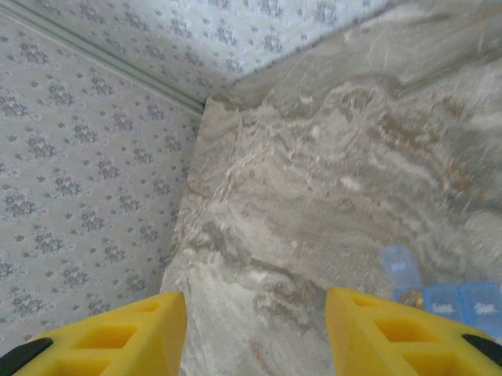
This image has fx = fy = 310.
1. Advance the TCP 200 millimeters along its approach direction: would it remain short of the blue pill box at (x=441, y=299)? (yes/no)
no
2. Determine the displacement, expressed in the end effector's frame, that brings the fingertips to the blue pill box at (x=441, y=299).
right by 16.5 centimeters, then down by 12.9 centimeters, then forward by 12.8 centimeters
